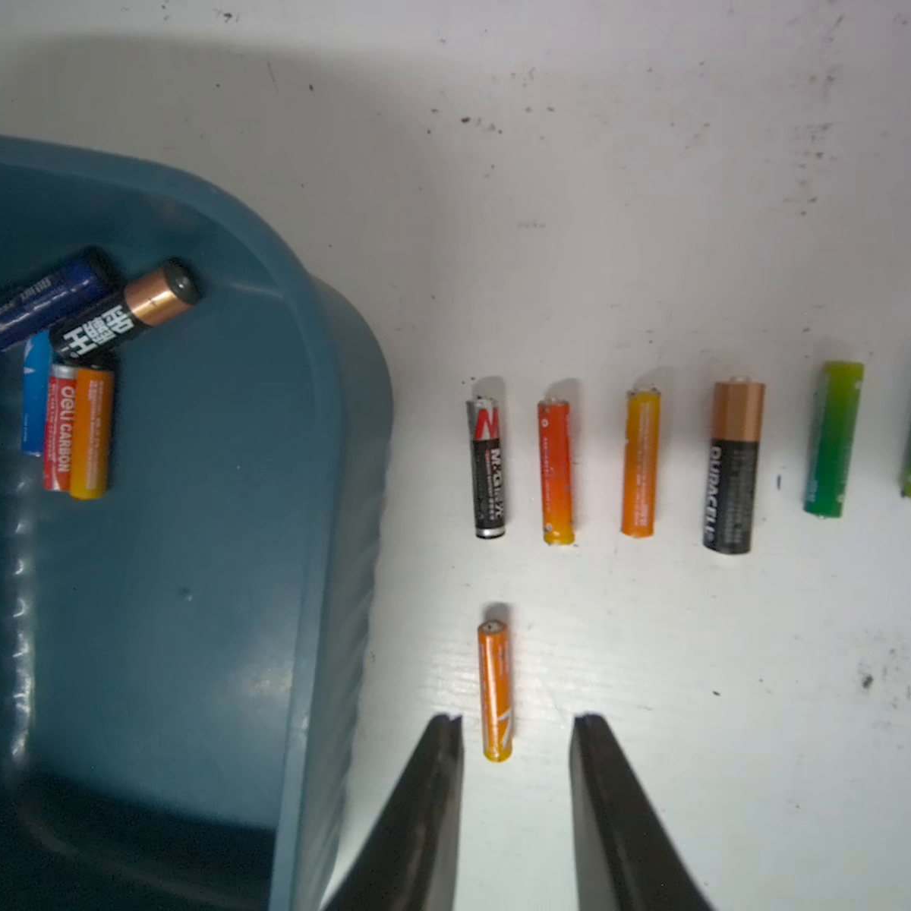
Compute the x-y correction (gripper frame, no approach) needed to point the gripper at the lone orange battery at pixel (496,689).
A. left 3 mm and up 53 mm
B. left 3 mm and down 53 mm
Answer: B.
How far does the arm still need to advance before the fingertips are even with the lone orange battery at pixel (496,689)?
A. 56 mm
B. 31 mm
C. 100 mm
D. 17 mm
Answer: A.
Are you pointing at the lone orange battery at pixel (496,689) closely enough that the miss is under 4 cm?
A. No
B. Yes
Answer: A.
